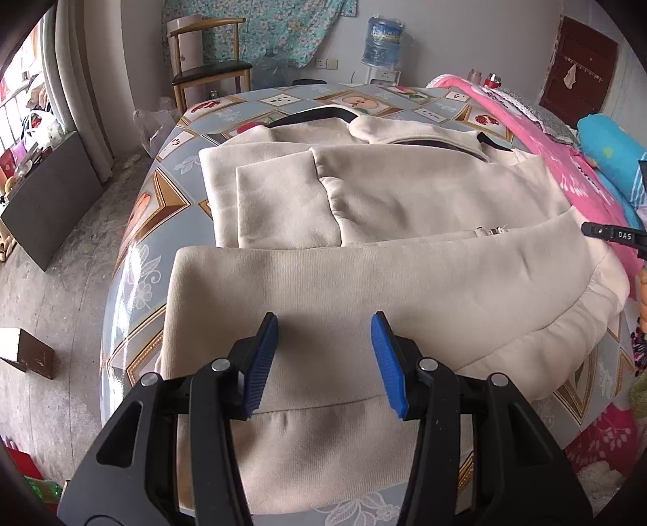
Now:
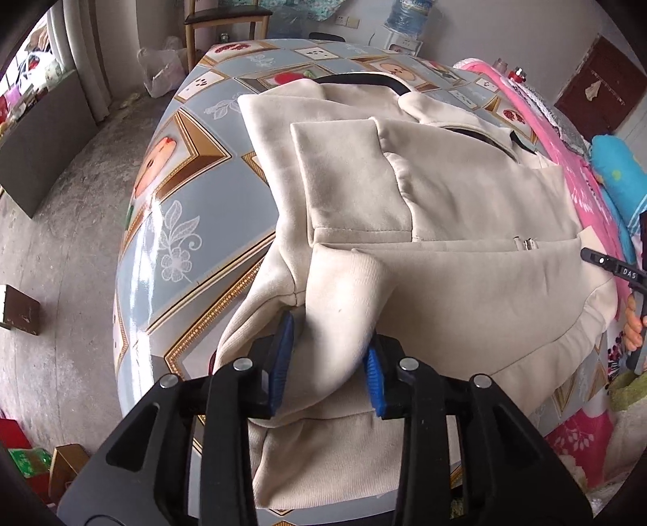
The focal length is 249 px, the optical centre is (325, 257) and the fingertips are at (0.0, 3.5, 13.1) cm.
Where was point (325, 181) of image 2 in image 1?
[256, 213]
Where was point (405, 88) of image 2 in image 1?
[352, 115]
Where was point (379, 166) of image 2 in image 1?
[312, 190]
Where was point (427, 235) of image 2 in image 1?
[354, 244]
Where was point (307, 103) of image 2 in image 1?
[255, 147]
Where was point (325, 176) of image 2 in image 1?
[257, 208]
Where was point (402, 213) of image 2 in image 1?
[330, 229]
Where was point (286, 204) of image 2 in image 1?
[221, 237]
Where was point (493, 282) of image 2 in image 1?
[444, 273]
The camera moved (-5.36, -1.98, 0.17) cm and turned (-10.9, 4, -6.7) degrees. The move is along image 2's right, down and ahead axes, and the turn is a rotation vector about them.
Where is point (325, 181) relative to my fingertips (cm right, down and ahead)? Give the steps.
Same point in image 1: (256, 213)
Lens distortion: small
Corrected for the turn = (256, 213) rotated by (10.9, -4, 6.7) degrees = (241, 151)
Parallax in x = 241 - 325 = -84 px
Pixels from centre = 241 - 325 = -84 px
Depth = (focal length * move right - pixels from centre * move ahead) / parallax = (249 * (-5.36) - (-84) * 0.17) / (-84) = (-1334.64 - (-14.28)) / (-84) = -1320.36 / (-84) = 15.7 cm
Right of the camera = (x - centre x) * depth / focal length = (325 - 325) * 15.7 / 249 = 0.0 cm
Down from the camera = (y - centre y) * depth / focal length = (181 - 257) * 15.7 / 249 = -4.8 cm
Offset = (right, down, depth) - fingertips = (0.0, -4.8, 15.7) - (0.0, 3.5, 13.1) = (0.0, -8.3, 2.6) cm
Is that point where the fingertips would close? no
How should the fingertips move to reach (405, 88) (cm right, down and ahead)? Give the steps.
Same point in image 1: (352, 115)
Lens distortion: too large to triangulate
Estimated depth: about 22.6 cm
Right of the camera: about 9.1 cm
Down from the camera: about -19.3 cm
Offset = (right, down, depth) - fingertips = (9.1, -19.3, 22.6) - (0.0, 3.5, 13.1) = (9.1, -22.8, 9.5) cm
Is that point where the fingertips would close? no
